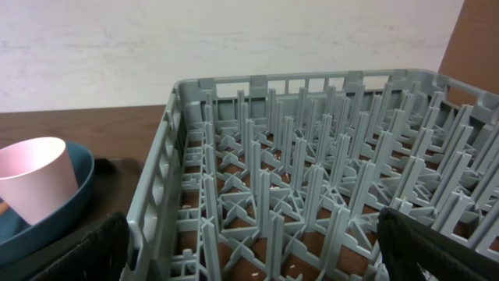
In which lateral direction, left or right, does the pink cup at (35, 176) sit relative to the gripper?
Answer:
left
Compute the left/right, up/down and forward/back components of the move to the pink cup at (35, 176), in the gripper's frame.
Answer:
left: 209 mm, down: 64 mm, forward: 136 mm
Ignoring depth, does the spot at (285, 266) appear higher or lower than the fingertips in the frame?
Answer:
lower
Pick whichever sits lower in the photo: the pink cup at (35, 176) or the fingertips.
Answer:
the fingertips
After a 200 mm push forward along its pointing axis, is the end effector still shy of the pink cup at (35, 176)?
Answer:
nope
